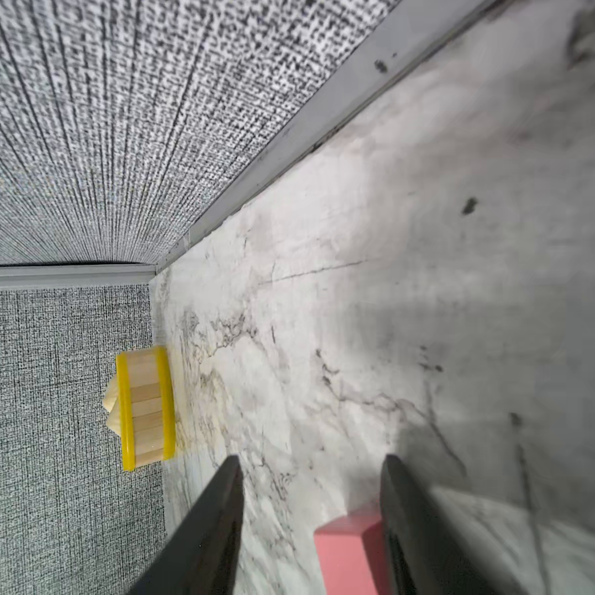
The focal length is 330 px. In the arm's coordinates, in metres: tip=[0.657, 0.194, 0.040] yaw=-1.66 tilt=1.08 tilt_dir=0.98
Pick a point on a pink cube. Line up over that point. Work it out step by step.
Pink cube: pixel (349, 553)
Going straight down, the gripper lands at: (369, 454)
Offset right in the image ~ 0.007 m, after correcting for the viewing angle (in raw pixels, the point is left of the landing spot)
Offset up in the image ~ -0.020 m
Image right, in the arm's axes = (cos(yaw), sin(yaw)) = (cos(-1.66), sin(-1.66)) = (-0.089, -0.996)
Image up, in the arm's axes = (-sin(yaw), cos(yaw)) = (0.996, -0.089)
Move = offset right * image right + offset up * image up = 0.007 * (-0.089, -0.996) + (-0.020) * (0.996, -0.089) = (-0.021, -0.005) m
New position = tip + move = (0.657, 0.194) + (-0.021, -0.005) = (0.636, 0.189) m
Length of the move = sqrt((-0.021)**2 + (-0.005)**2) = 0.022 m
Lined up before moving (within 0.02 m)? 0.022 >= 0.02, so no
